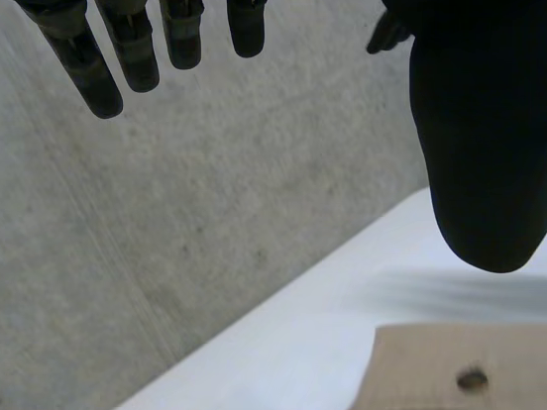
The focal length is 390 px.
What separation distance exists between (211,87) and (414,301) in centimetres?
46.8

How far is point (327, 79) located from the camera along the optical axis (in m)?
0.801

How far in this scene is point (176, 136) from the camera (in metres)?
0.634

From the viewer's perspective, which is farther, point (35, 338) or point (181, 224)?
point (181, 224)

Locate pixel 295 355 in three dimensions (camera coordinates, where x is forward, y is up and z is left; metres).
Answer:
(0.475, -0.183, -0.027)

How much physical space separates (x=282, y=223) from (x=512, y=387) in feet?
1.529

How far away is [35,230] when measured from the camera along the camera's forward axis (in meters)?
0.523

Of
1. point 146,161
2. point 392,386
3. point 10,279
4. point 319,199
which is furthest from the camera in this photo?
point 319,199

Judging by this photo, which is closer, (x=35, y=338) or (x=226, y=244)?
(x=35, y=338)

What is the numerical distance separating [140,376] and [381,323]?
1.207 ft

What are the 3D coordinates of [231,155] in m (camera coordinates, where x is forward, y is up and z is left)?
(0.681, 0.086, 0.074)

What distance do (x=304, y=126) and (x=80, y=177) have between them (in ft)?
1.365

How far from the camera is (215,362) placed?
0.550m

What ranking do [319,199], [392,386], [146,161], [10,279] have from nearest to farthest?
[392,386]
[10,279]
[146,161]
[319,199]

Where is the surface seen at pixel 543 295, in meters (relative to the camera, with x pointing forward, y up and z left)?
(0.382, -0.088, -0.260)

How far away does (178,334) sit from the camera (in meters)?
0.611

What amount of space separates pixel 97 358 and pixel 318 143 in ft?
1.762

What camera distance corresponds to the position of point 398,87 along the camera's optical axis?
90.6cm

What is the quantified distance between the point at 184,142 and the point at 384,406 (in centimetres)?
47.8

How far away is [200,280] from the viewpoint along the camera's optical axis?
636 millimetres

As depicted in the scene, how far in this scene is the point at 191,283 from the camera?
62.8 centimetres

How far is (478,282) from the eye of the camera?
448 mm

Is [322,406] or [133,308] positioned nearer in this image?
[322,406]
